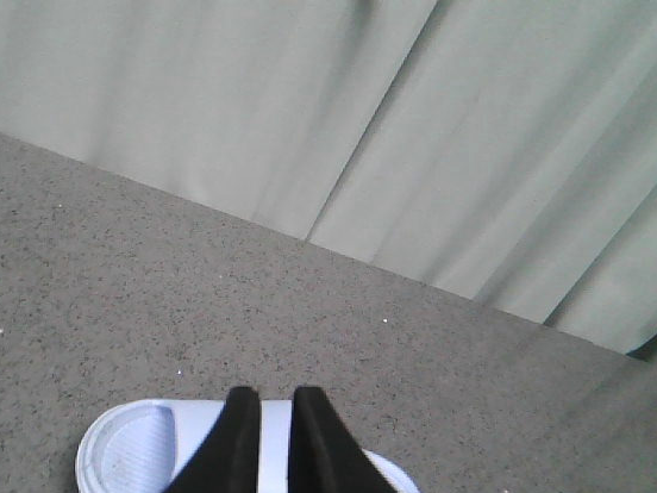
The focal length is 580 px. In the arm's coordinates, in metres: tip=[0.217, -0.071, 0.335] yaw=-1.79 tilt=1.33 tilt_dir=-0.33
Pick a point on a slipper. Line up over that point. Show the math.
Slipper: at (133, 449)
Spot straight below the gripper: below the image
Error right in the image ≈ 0.014 m
Error up in the image ≈ 0.144 m
Image right, in the arm's axes = (cos(yaw), sin(yaw)) = (cos(-1.79), sin(-1.79)) = (-0.217, -0.976)
Image up, in the arm's axes = (-sin(yaw), cos(yaw)) = (0.976, -0.217)
Move = error right * image right + error up * image up = 0.014 * (-0.217, -0.976) + 0.144 * (0.976, -0.217) = (0.138, -0.045) m
New position = tip + move = (0.217, -0.071) + (0.138, -0.045) = (0.355, -0.116) m
Length of the move = sqrt(0.138^2 + (-0.045)^2) = 0.145 m
Lined up already (within 0.02 m)? 0.145 >= 0.02, so no
